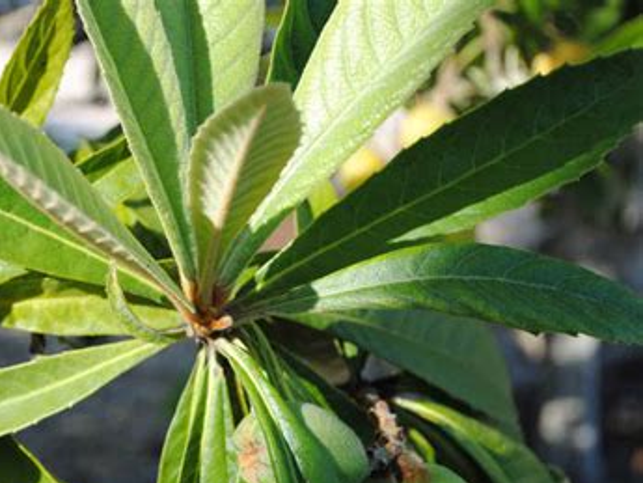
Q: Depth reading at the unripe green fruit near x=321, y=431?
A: Approximately 586 mm.
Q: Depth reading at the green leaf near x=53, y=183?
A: Approximately 509 mm.
